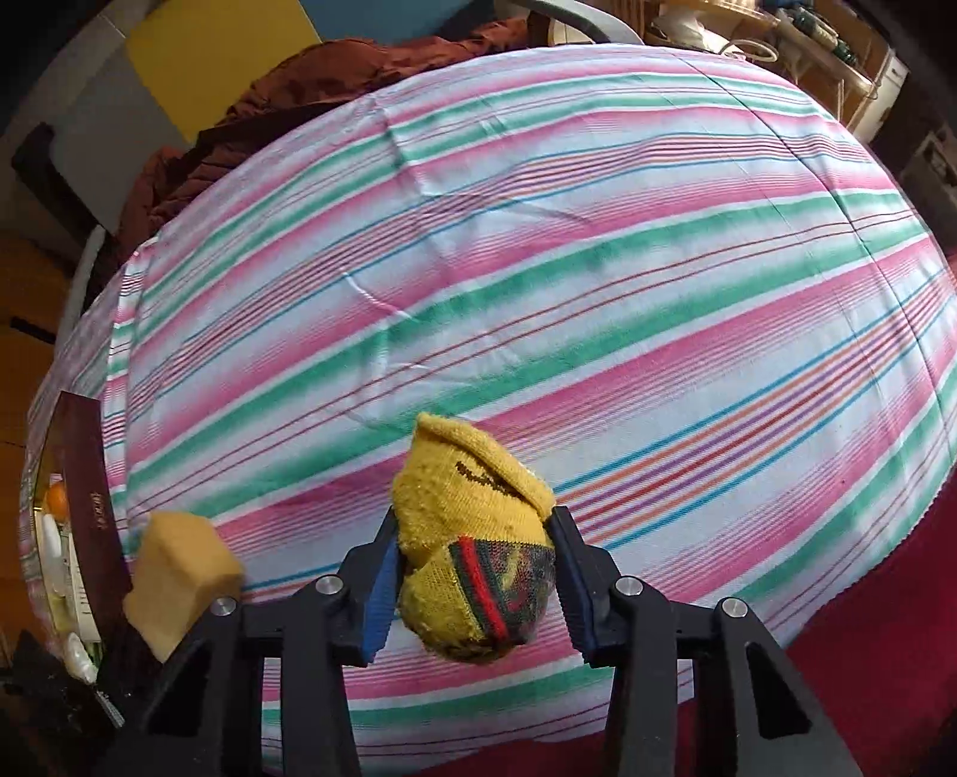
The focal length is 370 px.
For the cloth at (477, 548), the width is 43 mm.
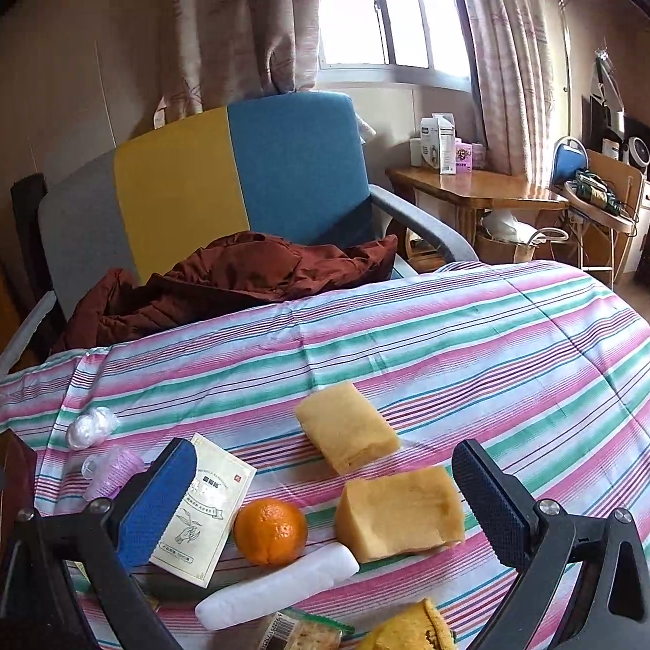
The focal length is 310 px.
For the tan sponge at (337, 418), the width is 72 mm.
